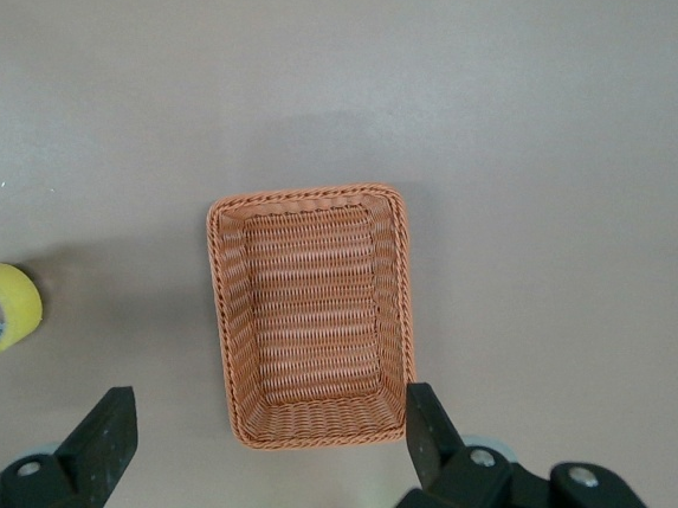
Width of the reddish-brown basket please. (Unit: inches) Number only.

9.5

Estimate the camera's range to the tape near 0,285. (Unit: inches) Number only.

23.2

